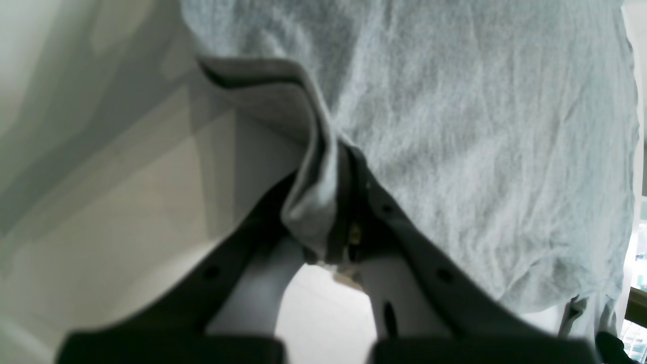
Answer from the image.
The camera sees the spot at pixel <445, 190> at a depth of 15.7 cm.
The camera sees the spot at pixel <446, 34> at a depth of 15.0 cm.
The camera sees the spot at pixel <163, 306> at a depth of 5.3 cm.
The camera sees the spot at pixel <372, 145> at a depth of 13.1 cm.
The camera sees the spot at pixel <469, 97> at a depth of 16.2 cm.
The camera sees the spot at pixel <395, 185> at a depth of 14.0 cm.
